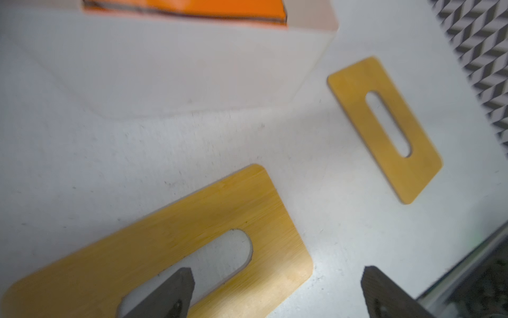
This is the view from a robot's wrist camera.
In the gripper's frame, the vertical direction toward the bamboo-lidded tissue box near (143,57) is up.
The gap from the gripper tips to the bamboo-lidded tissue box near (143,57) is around 5.9 inches.
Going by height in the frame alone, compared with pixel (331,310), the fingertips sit higher.
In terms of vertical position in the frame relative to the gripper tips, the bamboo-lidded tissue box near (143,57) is further up.
